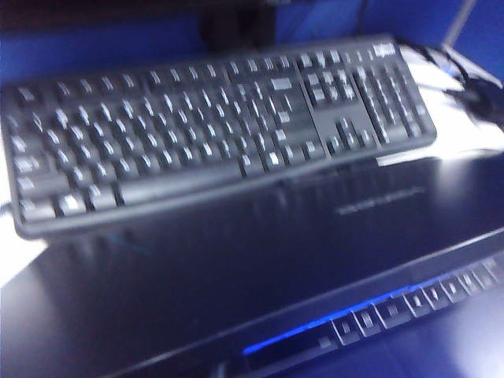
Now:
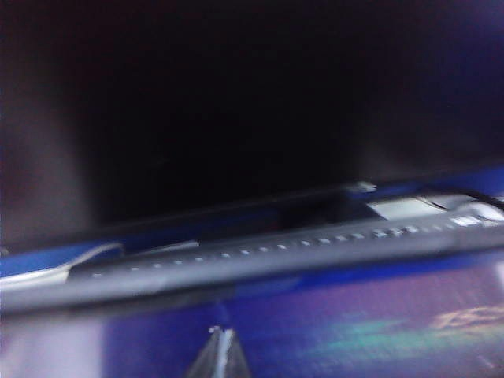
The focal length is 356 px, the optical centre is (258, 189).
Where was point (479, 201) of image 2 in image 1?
[406, 46]
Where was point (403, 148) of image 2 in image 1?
out of view
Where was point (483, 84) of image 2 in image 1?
out of view
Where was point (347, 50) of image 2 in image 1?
out of view
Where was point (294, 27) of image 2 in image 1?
out of view
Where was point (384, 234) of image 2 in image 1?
[309, 60]
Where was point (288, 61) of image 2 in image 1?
out of view
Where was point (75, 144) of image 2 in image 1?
out of view
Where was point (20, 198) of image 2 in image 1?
out of view
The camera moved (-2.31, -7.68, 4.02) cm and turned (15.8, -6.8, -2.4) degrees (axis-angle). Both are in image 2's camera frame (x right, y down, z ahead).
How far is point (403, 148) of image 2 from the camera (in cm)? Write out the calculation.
In image 1: out of view, so can't triangulate
Estimated depth: about 31.1 cm
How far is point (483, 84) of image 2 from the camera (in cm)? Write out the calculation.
In image 1: out of view, so can't triangulate
Estimated depth: about 29.6 cm
